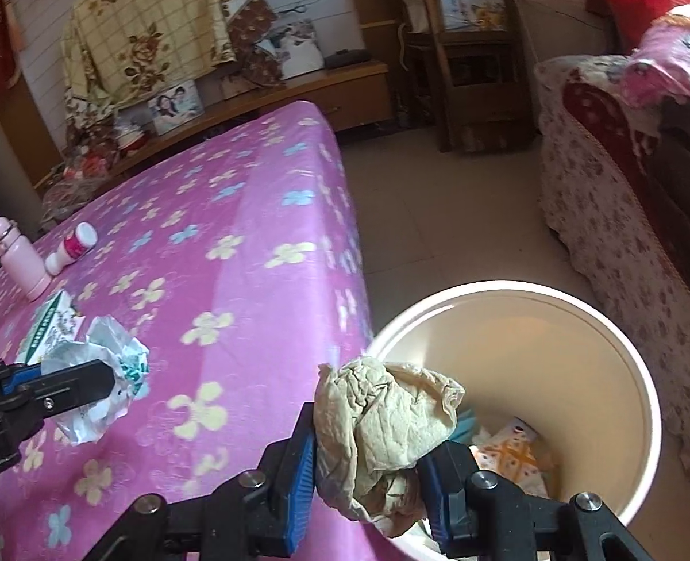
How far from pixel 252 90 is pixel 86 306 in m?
1.47

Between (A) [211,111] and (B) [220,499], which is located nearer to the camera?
(B) [220,499]

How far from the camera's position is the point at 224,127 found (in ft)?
4.61

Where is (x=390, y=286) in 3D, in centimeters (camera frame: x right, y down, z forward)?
(11.2, 1.5, 87.1)

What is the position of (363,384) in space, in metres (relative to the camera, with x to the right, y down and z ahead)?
(0.005, 0.029, 0.097)

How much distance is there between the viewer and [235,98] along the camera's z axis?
1466 mm

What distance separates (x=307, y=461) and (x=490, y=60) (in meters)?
1.57

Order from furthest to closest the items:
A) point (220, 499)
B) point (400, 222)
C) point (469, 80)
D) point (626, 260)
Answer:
point (469, 80), point (400, 222), point (626, 260), point (220, 499)

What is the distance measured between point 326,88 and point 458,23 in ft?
1.92

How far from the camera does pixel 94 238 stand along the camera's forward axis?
0.49 m

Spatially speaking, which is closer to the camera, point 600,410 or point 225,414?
point 225,414

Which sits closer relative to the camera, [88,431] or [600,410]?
[88,431]

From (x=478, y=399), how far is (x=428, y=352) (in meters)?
0.14

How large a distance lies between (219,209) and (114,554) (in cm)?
40.6

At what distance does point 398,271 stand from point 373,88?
0.87 meters

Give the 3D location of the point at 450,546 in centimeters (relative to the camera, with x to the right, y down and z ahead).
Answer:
(2.2, 5.6, 5.7)

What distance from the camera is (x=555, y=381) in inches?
12.94

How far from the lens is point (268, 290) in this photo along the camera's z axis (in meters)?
0.27

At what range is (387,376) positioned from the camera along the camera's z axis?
10.1cm

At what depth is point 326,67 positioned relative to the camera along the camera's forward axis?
1438 millimetres

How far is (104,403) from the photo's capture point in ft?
0.43

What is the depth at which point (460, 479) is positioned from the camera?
0.07 m

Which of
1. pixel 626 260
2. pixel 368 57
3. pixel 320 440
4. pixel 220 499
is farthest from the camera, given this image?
pixel 368 57
